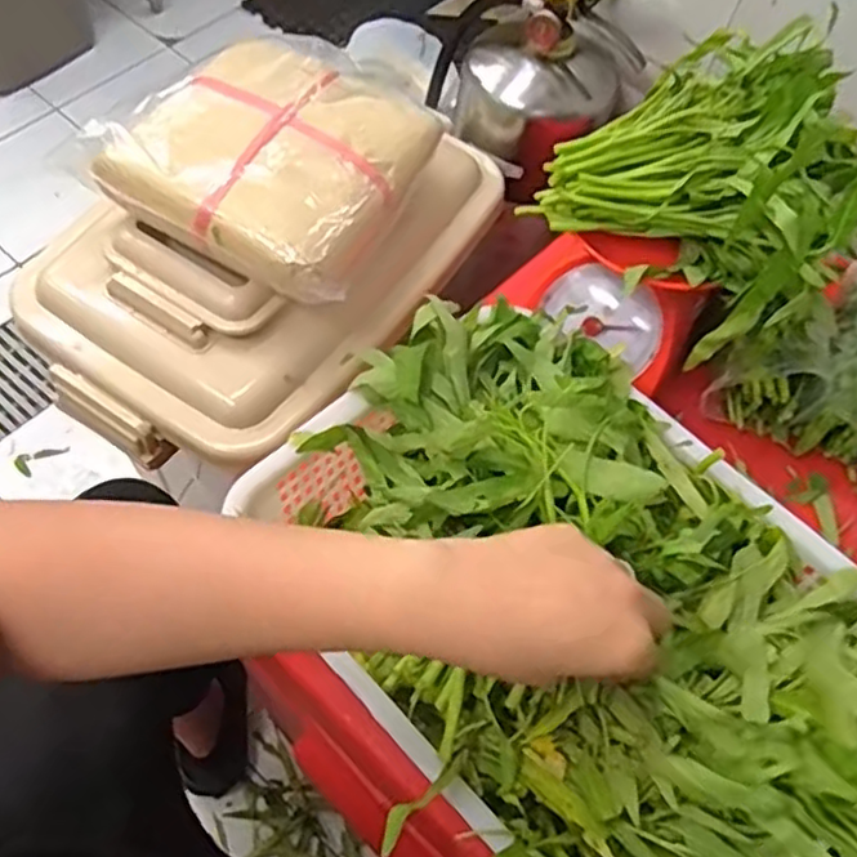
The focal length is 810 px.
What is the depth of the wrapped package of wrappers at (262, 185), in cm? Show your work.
Opposite edges: (90, 123), (353, 281)
Actual size ≈ 27.0 cm
Size in pixels = √((353 − 90)² + (281 − 123)²) = 307 px
Distance = focal length × actual size ÷ size in pixels = 810 × 27.0 ÷ 307 = 71.2 cm
